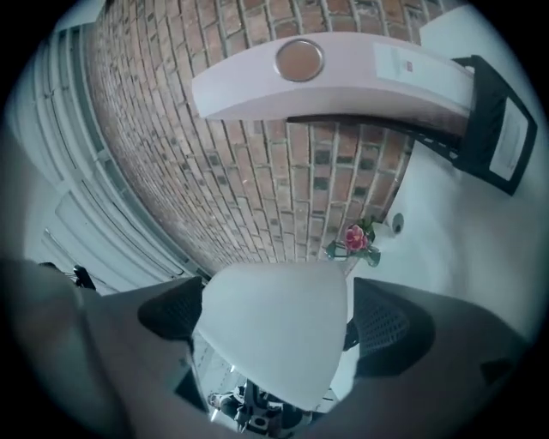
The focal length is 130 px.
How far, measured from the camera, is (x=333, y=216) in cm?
41.9

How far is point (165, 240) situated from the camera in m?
1.353

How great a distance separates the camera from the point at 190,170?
1.505 ft

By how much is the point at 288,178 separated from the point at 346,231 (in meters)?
0.225

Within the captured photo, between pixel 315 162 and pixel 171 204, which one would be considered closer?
pixel 315 162

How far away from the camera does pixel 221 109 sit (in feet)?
0.259

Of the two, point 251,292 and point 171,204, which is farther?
point 171,204

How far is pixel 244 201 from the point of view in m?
0.497

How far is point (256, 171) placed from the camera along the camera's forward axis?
0.386 metres

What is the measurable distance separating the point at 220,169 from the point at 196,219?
458mm

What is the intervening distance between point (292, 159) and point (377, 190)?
259mm

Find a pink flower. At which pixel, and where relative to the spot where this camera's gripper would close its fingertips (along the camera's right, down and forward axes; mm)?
[356, 239], offset (224, 2, 200)

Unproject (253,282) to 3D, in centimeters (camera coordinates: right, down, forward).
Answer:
(-2.5, 7.7, 14.7)

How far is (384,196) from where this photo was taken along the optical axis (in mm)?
307

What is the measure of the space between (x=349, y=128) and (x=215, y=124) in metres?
0.354

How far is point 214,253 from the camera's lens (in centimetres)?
106.3

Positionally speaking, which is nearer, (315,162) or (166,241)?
(315,162)

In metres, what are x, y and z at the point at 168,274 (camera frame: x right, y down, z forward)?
(-1.281, 0.678, 1.240)
